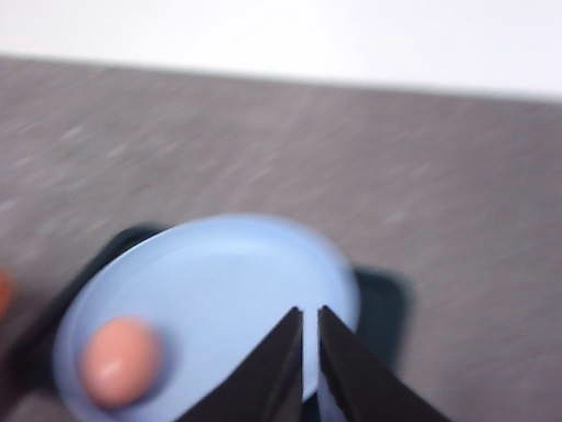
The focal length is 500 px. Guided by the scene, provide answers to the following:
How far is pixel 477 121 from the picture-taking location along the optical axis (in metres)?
0.599

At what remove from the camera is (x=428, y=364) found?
0.346m

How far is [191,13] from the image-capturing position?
0.705 m

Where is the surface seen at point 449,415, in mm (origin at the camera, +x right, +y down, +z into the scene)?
(107, 131, 316)

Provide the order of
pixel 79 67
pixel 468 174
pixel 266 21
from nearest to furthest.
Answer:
pixel 468 174, pixel 266 21, pixel 79 67

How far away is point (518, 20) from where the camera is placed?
590 millimetres

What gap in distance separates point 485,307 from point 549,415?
0.292ft

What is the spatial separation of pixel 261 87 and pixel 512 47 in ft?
1.092

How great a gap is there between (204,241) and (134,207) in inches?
4.55

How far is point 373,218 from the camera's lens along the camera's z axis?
47.1 cm

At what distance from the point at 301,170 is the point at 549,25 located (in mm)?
352

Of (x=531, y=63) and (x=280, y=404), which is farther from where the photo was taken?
(x=531, y=63)

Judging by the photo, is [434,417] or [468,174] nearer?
[434,417]

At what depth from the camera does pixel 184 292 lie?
0.400 metres

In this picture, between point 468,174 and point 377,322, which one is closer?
point 377,322

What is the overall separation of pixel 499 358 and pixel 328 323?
0.930 ft

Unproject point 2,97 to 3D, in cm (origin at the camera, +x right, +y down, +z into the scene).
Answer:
(-38.6, -15.8, 71.7)

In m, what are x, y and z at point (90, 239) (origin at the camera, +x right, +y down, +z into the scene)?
(-0.174, 0.026, 0.471)

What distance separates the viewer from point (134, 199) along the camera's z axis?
0.516 metres

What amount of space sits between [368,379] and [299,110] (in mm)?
582

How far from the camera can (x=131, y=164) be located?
1.861ft

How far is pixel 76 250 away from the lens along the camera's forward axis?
0.461 metres

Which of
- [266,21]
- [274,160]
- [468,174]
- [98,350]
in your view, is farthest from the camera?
[266,21]
